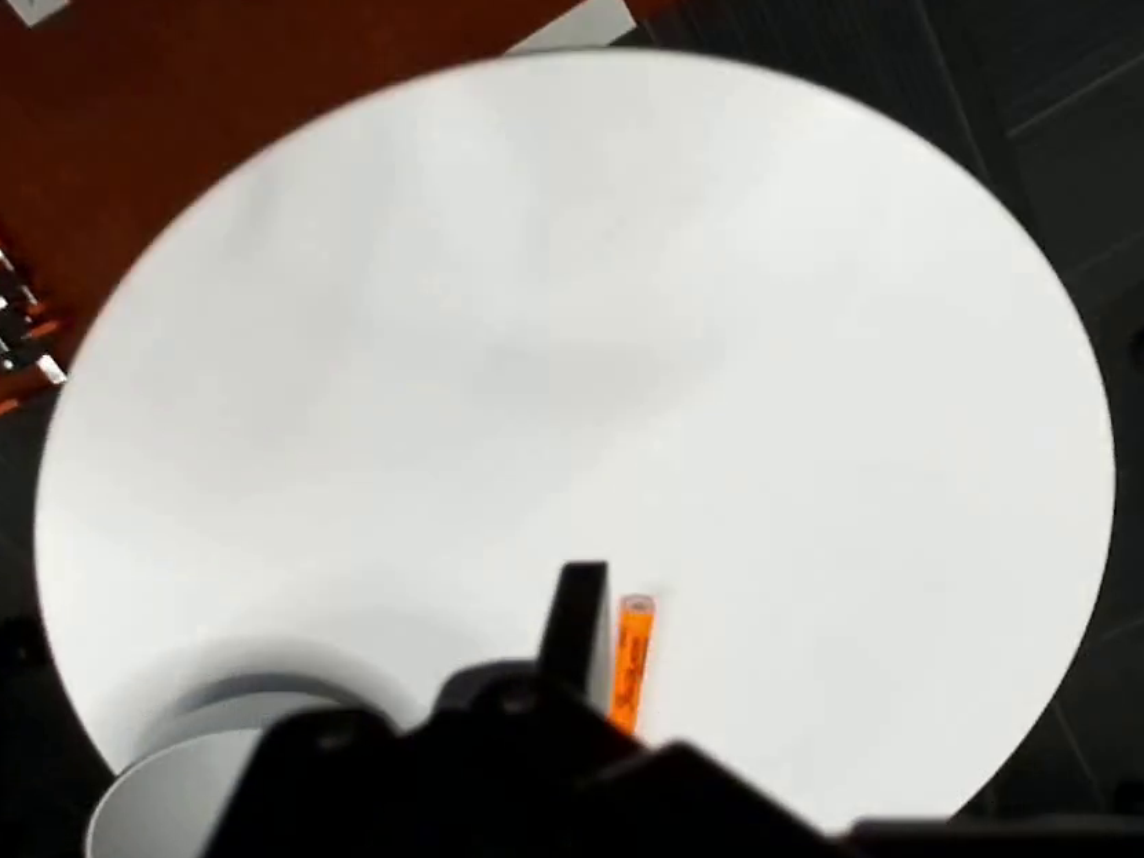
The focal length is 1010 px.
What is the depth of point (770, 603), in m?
0.61
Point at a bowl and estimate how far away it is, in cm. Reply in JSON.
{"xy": [165, 813], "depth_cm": 55.5}
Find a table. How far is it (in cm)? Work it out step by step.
Pixel: (572, 331)
Edge pixels: (33, 538), (1101, 381)
Apparent size = √((1101 − 33)² + (538 − 381)²) = 1079 px
True size ≈ 56.2 cm
Depth = focal length × true size / apparent size = 1010 × 56.2 / 1079 = 52.6 cm
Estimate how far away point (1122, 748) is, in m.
1.88
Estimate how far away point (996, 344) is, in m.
0.54
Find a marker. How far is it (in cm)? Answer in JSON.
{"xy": [633, 661], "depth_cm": 59.7}
